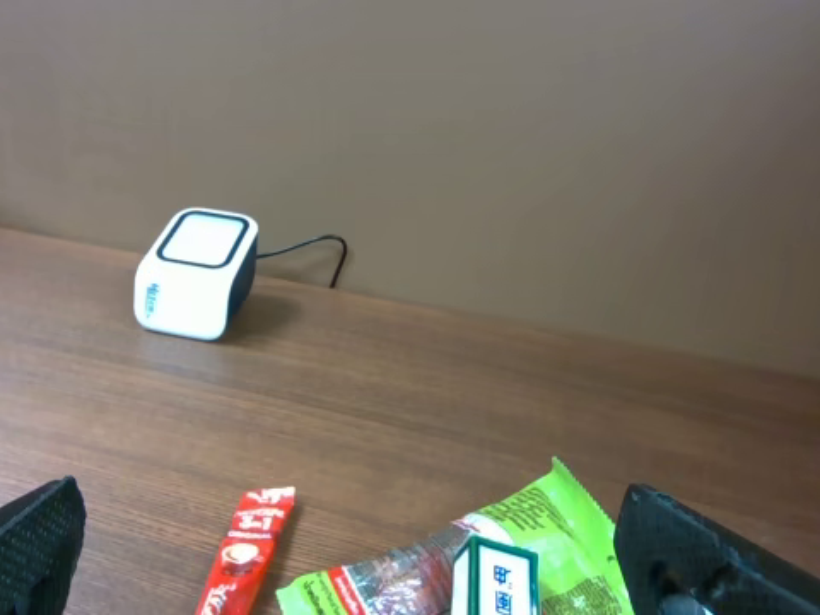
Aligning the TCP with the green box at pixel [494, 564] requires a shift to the right.
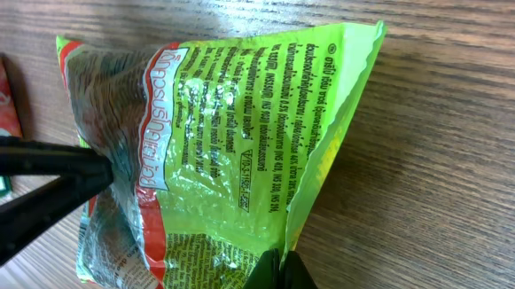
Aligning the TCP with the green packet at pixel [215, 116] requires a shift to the left.
